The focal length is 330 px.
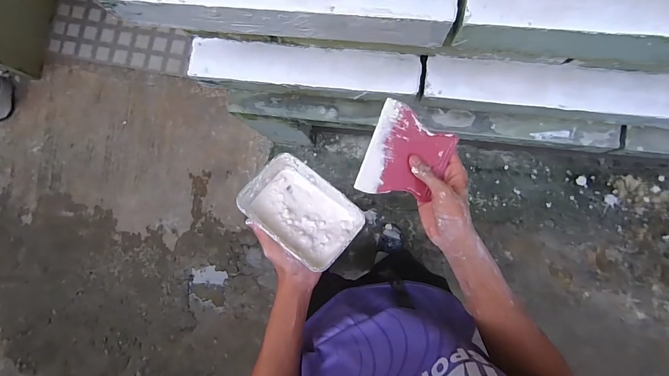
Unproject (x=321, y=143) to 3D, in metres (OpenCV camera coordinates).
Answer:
(-0.060, -0.202, 1.508)

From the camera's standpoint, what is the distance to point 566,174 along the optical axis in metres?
1.410

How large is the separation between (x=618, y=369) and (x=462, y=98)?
1425 mm

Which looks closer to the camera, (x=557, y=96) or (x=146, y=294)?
(x=557, y=96)

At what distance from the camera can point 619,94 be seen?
2.206 feet

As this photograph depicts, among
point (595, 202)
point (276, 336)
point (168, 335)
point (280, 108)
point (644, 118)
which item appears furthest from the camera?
point (168, 335)

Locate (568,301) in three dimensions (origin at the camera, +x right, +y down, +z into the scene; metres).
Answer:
(0.998, 0.484, 1.403)

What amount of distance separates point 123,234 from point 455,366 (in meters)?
1.720

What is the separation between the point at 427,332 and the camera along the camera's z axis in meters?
0.416

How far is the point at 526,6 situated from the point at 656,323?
5.247 ft

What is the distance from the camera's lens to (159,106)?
1.646m

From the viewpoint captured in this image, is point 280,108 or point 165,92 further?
point 165,92

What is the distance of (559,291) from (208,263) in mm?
1585

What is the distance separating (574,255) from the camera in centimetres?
139.4

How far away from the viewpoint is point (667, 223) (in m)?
1.348

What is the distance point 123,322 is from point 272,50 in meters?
1.505

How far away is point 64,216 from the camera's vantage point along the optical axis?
1.650 metres

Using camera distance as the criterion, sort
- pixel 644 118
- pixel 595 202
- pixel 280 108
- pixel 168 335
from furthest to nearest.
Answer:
pixel 168 335
pixel 595 202
pixel 280 108
pixel 644 118

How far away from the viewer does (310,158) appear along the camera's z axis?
1.522 meters

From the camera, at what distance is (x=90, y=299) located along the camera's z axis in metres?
1.575

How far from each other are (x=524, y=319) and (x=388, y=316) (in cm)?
17.2

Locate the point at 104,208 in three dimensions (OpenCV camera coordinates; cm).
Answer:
(-114.1, 10.0, 163.2)

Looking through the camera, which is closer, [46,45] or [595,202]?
[595,202]
